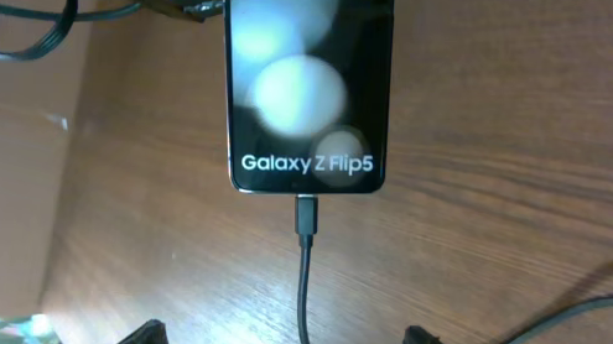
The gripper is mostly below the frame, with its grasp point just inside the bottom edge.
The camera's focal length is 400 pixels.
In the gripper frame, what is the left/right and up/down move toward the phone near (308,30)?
Right 0.008 meters and up 0.064 meters.
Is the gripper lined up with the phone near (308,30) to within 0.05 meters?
No.
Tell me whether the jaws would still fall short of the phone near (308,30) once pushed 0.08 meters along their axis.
Yes.
